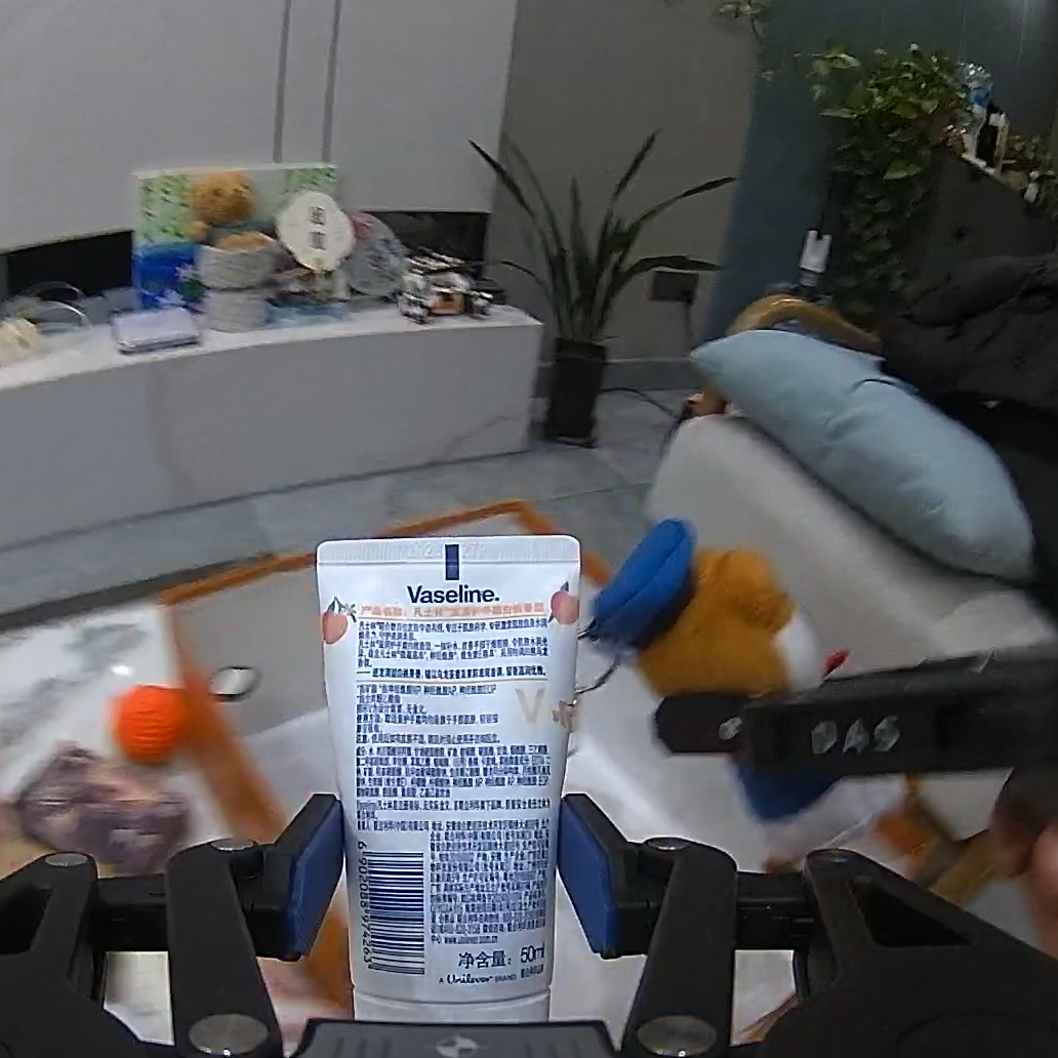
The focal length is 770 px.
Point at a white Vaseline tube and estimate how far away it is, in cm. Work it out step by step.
Position in the image: (450, 644)
Edges: (340, 783), (563, 777)
Size in pixels = sqrt((563 - 340)^2 + (783 - 777)^2) = 223 px
Physical size ≈ 3.9 cm
Depth = focal length * physical size / size in pixels = 770 * 3.9 / 223 = 13.5 cm
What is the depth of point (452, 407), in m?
1.453
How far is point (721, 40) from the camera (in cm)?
139.3
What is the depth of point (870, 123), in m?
1.537
